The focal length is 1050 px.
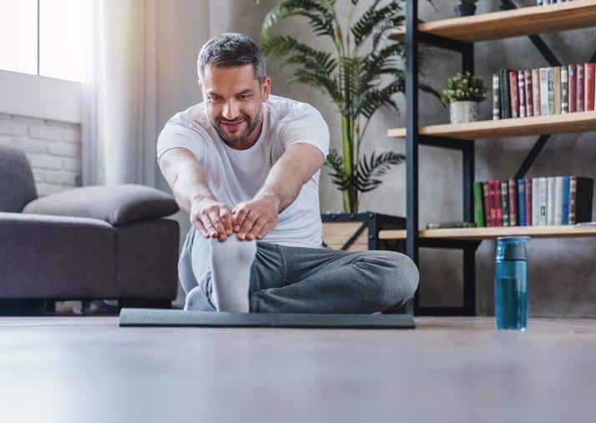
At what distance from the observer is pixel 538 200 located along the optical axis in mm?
4082

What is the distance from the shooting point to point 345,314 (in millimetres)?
2254

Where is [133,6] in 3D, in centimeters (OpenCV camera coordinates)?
(-79, -99, 507)

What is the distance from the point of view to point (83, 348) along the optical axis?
1419 millimetres

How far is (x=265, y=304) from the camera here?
7.42 ft

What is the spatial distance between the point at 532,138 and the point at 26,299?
7.17 ft

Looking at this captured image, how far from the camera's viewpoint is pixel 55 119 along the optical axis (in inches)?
191

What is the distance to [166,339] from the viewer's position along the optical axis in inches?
63.2

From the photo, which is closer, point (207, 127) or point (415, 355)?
point (415, 355)

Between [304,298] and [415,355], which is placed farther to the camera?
[304,298]

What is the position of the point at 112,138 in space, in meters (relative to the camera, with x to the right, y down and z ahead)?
(-0.86, -0.34, 4.89)

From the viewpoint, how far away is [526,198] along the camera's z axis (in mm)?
4125

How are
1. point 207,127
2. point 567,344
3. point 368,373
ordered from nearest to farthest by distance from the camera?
point 368,373 < point 567,344 < point 207,127

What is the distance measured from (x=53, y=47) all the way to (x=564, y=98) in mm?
2376

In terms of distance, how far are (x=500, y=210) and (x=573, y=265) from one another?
412 millimetres

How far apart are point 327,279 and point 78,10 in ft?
10.3

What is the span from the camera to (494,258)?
15.0ft

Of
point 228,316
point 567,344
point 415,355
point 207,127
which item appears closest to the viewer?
point 415,355

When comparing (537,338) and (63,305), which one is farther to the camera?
(63,305)

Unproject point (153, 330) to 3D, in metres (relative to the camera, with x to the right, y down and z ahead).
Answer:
(-0.26, 0.22, 1.92)

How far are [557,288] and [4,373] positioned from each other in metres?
3.63

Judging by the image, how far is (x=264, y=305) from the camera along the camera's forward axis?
226cm

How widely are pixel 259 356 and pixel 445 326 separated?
127 centimetres
